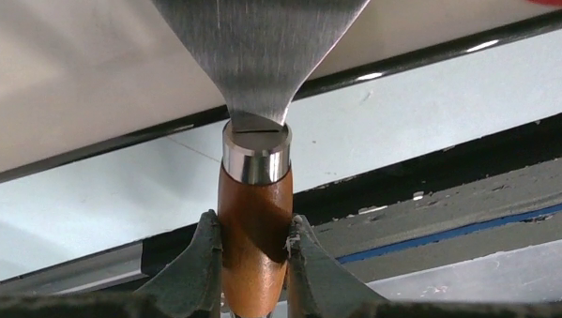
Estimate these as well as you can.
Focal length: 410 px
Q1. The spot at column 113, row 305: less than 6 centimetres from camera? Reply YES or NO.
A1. YES.

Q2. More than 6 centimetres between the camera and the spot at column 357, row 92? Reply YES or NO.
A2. YES.

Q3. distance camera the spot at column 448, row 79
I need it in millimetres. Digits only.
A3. 142

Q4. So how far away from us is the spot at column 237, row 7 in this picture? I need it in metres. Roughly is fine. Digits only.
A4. 0.09

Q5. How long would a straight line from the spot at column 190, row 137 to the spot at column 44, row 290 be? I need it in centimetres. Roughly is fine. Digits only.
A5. 19

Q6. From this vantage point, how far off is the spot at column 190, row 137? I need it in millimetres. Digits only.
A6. 152

